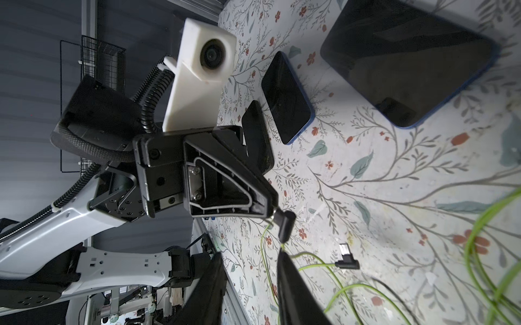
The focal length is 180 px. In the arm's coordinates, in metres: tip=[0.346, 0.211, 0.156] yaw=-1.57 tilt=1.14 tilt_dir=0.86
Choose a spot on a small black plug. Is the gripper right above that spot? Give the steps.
Small black plug: at (285, 225)
Spot straight below the gripper: (389, 234)
Error right in the image ~ 0.007 m (measured parallel to the ground, though from here the point appears left of the landing spot)
Error up in the image ~ 0.018 m
Image right, in the arm's axes = (cos(yaw), sin(yaw)) = (cos(-1.57), sin(-1.57)) = (0.001, -1.000)
Image up, in the arm's axes = (-sin(yaw), cos(yaw)) = (1.000, 0.001)
Move = error right * image right + error up * image up = 0.007 * (0.001, -1.000) + 0.018 * (1.000, 0.001) = (0.018, -0.007) m
Goal = tip + move = (0.346, 0.211) + (0.018, -0.007) = (0.364, 0.204) m
Length of the move = sqrt(0.018**2 + (-0.007)**2) = 0.019 m
Lined up (within 0.02 m)? 0.019 < 0.02, so yes
